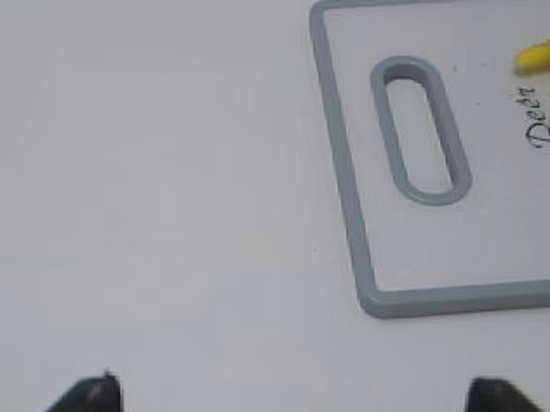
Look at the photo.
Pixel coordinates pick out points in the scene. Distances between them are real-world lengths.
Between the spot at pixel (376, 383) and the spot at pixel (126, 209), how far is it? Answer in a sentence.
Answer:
Measured point to point, the spot at pixel (126, 209) and the spot at pixel (376, 383) are 0.154 m apart.
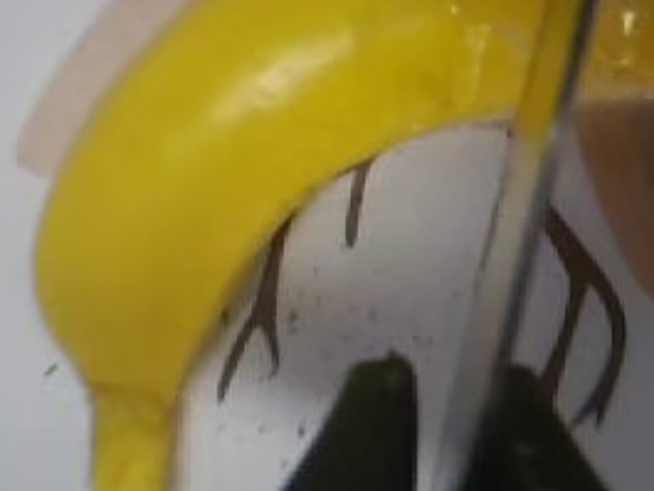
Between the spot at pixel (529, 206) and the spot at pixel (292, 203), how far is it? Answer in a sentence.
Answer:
Measured point to point, the spot at pixel (292, 203) and the spot at pixel (529, 206) are 0.044 m apart.
